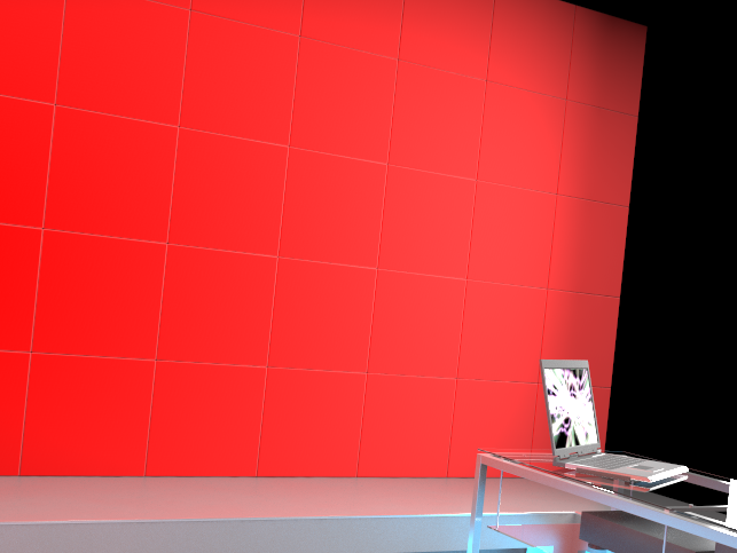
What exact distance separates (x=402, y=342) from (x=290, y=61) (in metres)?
1.41

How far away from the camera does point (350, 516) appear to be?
12.9 feet

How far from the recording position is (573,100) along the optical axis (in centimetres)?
533

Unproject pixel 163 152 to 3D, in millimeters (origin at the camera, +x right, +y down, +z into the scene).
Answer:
(-862, -521, 4402)

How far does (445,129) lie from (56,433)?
2.27 m

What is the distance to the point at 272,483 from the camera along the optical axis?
176 inches

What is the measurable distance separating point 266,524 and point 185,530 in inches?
12.0

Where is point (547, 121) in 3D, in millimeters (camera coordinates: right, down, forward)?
(930, -804, 5260)

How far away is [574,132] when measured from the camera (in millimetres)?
5340

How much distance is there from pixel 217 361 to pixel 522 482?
5.56 ft

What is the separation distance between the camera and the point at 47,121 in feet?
13.8

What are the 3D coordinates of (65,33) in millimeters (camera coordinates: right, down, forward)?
(-1207, -972, 4225)

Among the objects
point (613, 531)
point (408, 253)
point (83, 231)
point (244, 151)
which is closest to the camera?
point (613, 531)

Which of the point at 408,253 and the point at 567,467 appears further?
the point at 408,253

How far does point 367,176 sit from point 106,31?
51.2 inches

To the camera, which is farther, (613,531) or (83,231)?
(83,231)

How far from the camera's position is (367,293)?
4.83m

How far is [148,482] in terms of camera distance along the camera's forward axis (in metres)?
4.27

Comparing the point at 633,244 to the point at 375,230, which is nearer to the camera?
the point at 375,230

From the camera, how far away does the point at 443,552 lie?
14.2 feet

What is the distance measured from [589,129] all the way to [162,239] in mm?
2358

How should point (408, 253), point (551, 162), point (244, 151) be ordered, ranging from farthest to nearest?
point (551, 162)
point (408, 253)
point (244, 151)

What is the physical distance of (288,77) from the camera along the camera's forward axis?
4.64m
